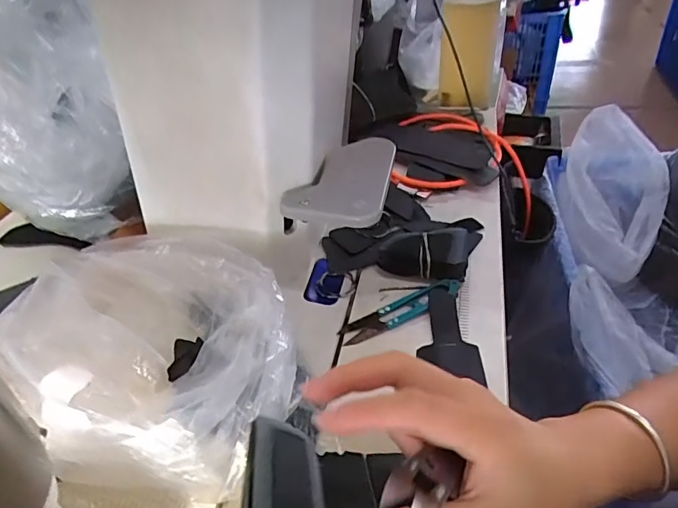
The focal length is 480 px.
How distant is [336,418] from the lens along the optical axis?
0.690 ft

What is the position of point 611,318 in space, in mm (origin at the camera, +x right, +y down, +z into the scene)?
(306, 72, 542)

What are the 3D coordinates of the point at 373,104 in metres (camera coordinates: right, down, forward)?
(0.042, -0.182, 0.586)

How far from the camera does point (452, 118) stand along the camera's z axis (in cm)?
57.3

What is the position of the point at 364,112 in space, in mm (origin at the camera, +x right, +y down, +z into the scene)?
(31, -174, 592)

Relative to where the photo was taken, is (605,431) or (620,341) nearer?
(605,431)

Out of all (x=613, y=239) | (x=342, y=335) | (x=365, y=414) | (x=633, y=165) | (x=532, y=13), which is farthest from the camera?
(x=532, y=13)

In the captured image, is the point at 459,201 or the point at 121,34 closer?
the point at 121,34

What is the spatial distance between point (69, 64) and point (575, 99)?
7.435 ft

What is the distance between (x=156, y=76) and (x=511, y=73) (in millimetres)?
1345

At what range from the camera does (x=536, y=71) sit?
5.029ft

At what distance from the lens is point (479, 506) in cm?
22.2

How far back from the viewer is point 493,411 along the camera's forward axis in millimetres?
224

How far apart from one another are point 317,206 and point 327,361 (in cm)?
11.2

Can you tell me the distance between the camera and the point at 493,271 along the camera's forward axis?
40.3 centimetres

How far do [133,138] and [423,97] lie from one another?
50.1 cm

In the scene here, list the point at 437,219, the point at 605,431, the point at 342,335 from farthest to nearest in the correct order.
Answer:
the point at 437,219 > the point at 342,335 > the point at 605,431

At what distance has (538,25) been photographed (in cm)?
140.3

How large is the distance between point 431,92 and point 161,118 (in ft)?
1.599

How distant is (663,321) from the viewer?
2.403 feet

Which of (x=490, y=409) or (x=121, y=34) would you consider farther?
(x=121, y=34)

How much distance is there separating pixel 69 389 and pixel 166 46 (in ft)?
0.662

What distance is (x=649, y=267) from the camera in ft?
2.412
